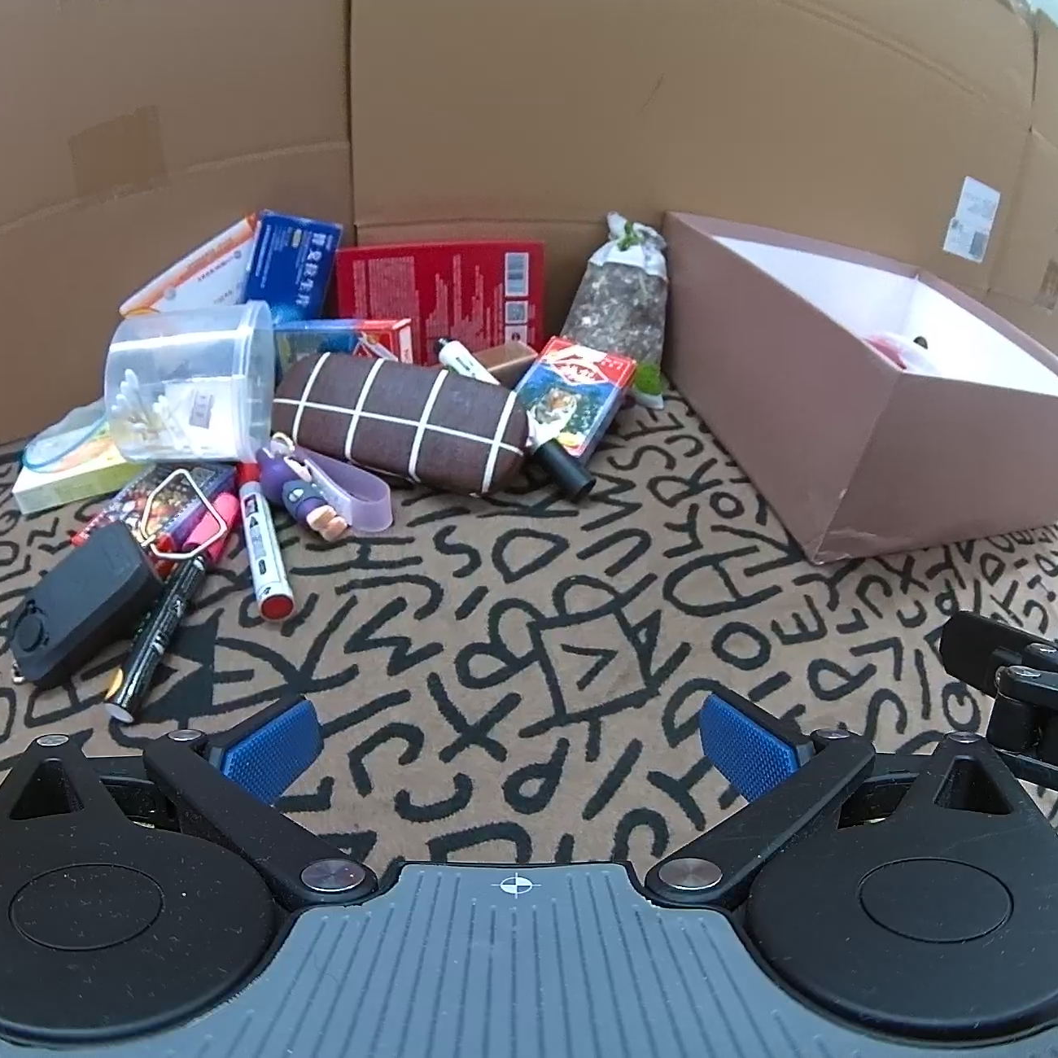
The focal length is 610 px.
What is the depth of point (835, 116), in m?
0.350
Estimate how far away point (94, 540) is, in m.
0.242
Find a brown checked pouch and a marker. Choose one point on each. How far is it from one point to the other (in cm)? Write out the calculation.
Brown checked pouch: at (448, 431), depth ≈ 30.6 cm
Marker: at (272, 589), depth ≈ 24.9 cm
Offset in the image plane ≈ 10.5 cm
Depth offset = 30.6 - 24.9 = 5.7 cm
Distance = sqrt(offset in the image plane^2 + depth offset^2) = sqrt(10.5^2 + 5.7^2) = 11.9 cm
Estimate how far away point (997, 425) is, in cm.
25.1
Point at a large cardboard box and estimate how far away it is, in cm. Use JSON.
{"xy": [845, 123], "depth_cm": 35.4}
